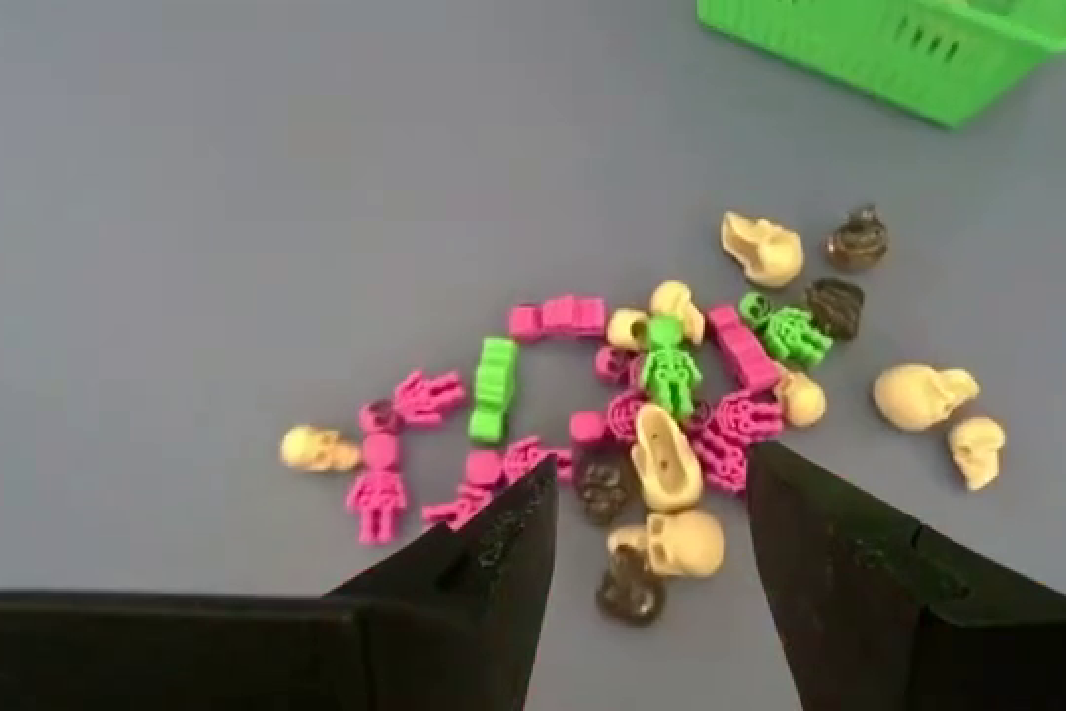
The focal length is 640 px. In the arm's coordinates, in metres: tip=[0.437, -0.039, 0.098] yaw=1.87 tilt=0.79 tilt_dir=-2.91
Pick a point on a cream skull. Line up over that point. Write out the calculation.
Cream skull: at (685, 544)
Spot straight below the gripper: (589, 561)
Gap right in the picture ≈ 0.027 m
Gap up in the picture ≈ 0.002 m
Picture right, in the arm's axes = (cos(yaw), sin(yaw)) = (cos(1.87), sin(1.87)) = (-0.295, 0.956)
Picture up, in the arm's axes = (-sin(yaw), cos(yaw)) = (-0.956, -0.295)
Move = gap right × picture right + gap up × picture up = 0.027 × (-0.295, 0.956) + 0.002 × (-0.956, -0.295) = (-0.010, 0.025) m
Goal = tip + move = (0.437, -0.039) + (-0.010, 0.025) = (0.427, -0.014) m
Distance to move = √((-0.010)² + 0.025²) = 0.027 m
Lined up already (within 0.02 m)? 0.027 ≥ 0.02, so no
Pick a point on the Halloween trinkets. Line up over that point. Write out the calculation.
Halloween trinkets: at (662, 417)
Spot straight below the gripper: (589, 561)
Gap right in the picture ≈ 0.020 m
Gap up in the picture ≈ 0.039 m
Picture right, in the arm's axes = (cos(yaw), sin(yaw)) = (cos(1.87), sin(1.87)) = (-0.295, 0.956)
Picture up, in the arm's axes = (-sin(yaw), cos(yaw)) = (-0.956, -0.295)
Move = gap right × picture right + gap up × picture up = 0.020 × (-0.295, 0.956) + 0.039 × (-0.956, -0.295) = (-0.043, 0.008) m
Goal = tip + move = (0.437, -0.039) + (-0.043, 0.008) = (0.394, -0.031) m
Distance to move = √((-0.043)² + 0.008²) = 0.044 m
Lined up already (within 0.02 m)? 0.044 ≥ 0.02, so no
